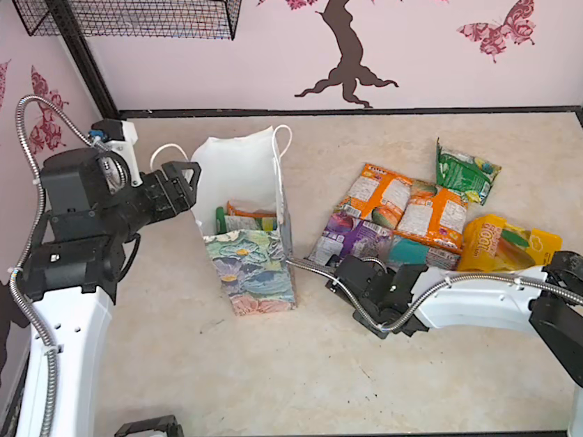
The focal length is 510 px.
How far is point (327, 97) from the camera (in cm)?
123.8
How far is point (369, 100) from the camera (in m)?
1.26
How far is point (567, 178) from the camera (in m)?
1.10
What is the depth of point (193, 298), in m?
0.93
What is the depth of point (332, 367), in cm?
85.7
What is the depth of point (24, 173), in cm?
51.8
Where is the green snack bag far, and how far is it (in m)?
(473, 177), 1.057 m
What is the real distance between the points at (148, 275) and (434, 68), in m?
0.78
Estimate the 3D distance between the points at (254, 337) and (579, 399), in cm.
52.3
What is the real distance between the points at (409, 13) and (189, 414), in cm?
86.9
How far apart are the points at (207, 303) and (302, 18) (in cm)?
61.4
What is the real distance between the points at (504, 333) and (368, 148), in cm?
48.4
